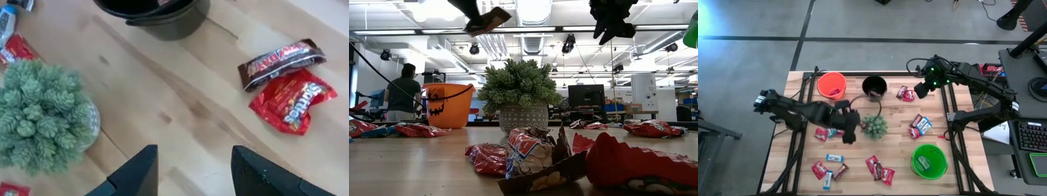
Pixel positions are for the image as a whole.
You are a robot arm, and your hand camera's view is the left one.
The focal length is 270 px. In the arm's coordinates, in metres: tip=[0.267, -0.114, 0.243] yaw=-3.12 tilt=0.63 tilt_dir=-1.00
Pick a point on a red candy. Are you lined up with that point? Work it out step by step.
Red candy: pixel (293, 102)
Going straight down, the gripper lands at: (253, 160)
Offset right in the image ≈ 0.049 m
Offset up in the image ≈ 0.068 m
Image right, in the arm's axes = (cos(yaw), sin(yaw)) = (cos(-3.12), sin(-3.12)) = (-1.000, -0.022)
Image up, in the arm's axes = (-sin(yaw), cos(yaw)) = (0.022, -1.000)
Move = offset right × image right + offset up × image up = 0.049 × (-1.000, -0.022) + 0.068 × (0.022, -1.000) = (-0.048, -0.069) m
Target = tip + move = (0.267, -0.114) + (-0.048, -0.069) = (0.219, -0.183) m
Length of the move = √((-0.048)² + (-0.069)²) = 0.084 m
Lined up (within 0.02 m)? 0.084 ≥ 0.02, so no
